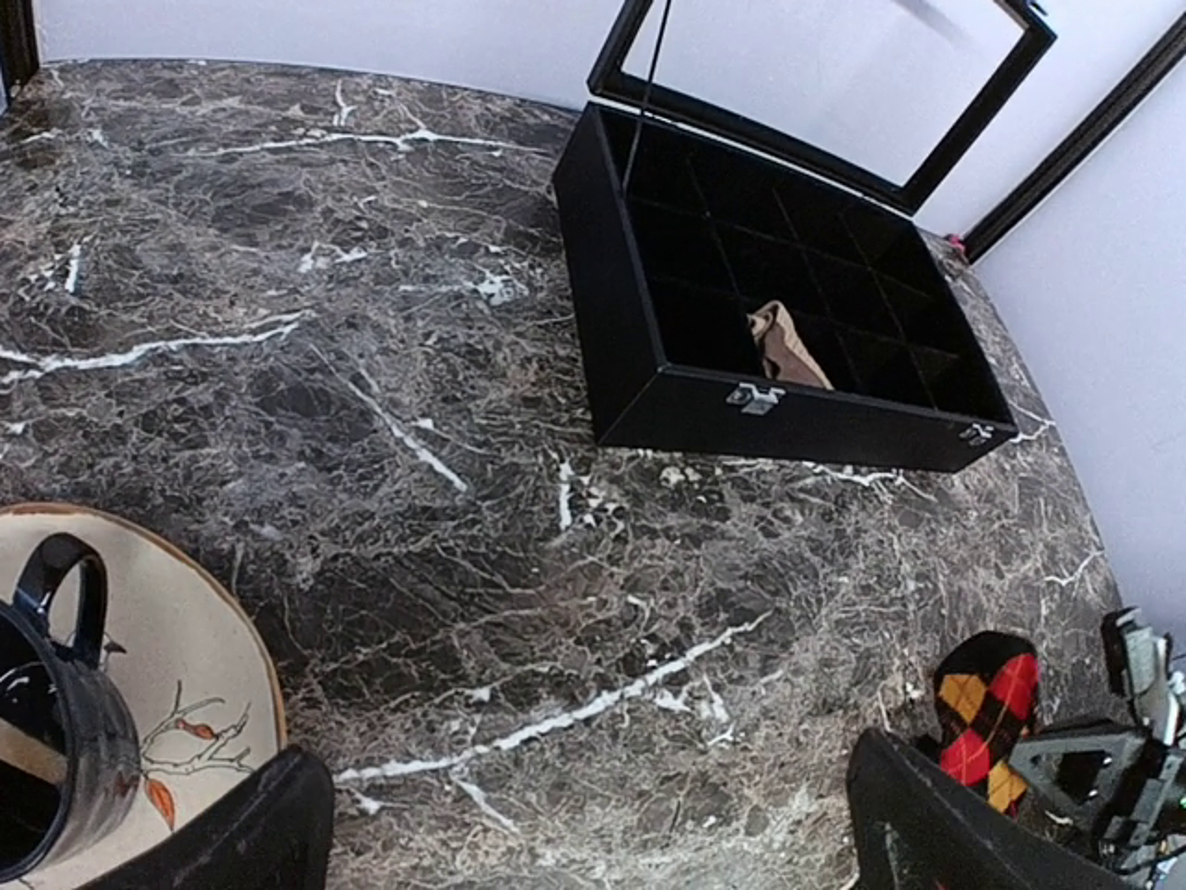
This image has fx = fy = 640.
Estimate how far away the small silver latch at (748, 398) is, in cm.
34.0
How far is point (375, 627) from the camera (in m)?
0.266
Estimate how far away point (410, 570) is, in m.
0.286
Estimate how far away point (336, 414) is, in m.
0.308
